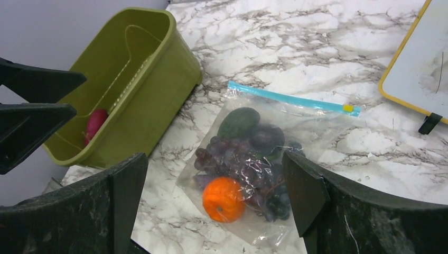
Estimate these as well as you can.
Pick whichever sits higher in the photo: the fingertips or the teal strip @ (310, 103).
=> The teal strip @ (310, 103) is higher in the photo.
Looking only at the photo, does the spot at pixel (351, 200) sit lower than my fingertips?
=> Yes.
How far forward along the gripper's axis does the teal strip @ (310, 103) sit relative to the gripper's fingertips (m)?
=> Approx. 0.237 meters.
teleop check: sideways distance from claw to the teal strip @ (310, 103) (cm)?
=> Close to 17.4 centimeters to the right.
